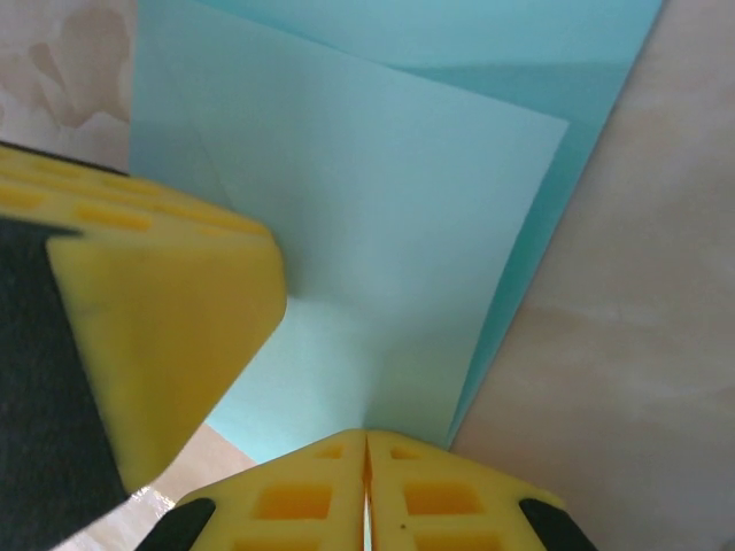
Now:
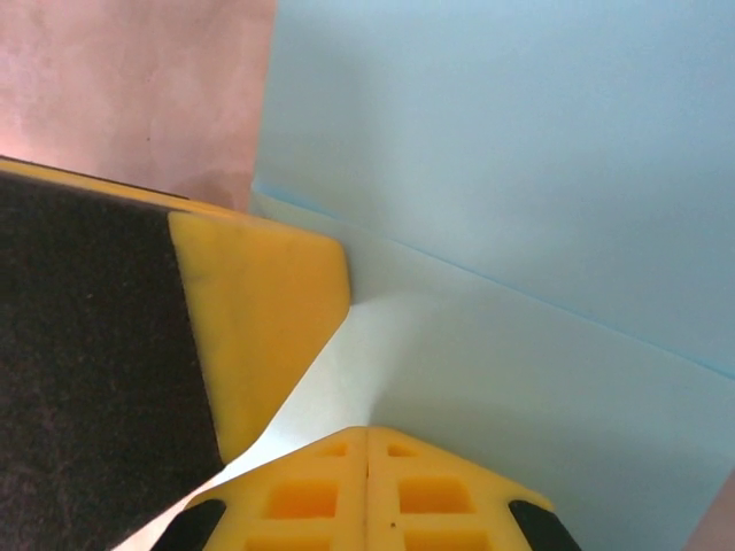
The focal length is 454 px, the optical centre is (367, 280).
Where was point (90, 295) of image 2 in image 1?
moved
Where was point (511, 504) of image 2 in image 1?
on the gripper
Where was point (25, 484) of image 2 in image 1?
out of view
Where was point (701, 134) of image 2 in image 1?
out of view
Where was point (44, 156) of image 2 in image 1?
out of view
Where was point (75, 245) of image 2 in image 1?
moved
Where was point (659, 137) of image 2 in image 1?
out of view
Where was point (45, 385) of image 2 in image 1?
out of view
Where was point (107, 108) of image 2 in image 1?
out of view
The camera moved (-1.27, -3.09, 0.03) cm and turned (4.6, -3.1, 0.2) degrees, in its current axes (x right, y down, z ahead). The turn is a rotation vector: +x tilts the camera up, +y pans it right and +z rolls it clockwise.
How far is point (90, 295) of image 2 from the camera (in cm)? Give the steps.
Same point in image 1: it moved, so can't triangulate
Depth ≈ 4.3 cm
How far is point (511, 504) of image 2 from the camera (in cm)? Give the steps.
Same point in image 1: it moves with the camera, so can't triangulate
Depth ≈ 6.2 cm
